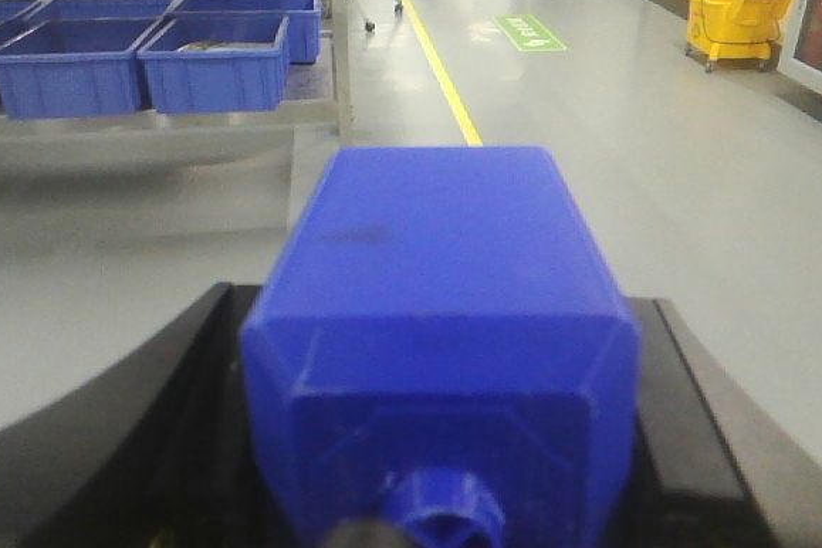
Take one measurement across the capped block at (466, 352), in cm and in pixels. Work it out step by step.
Actual span ≈ 4.3 cm
Endpoints: (243, 352), (639, 352)
Apparent span = 639 - 243 = 396 px
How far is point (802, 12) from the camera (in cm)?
289.5
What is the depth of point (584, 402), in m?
0.070
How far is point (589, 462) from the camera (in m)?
0.073
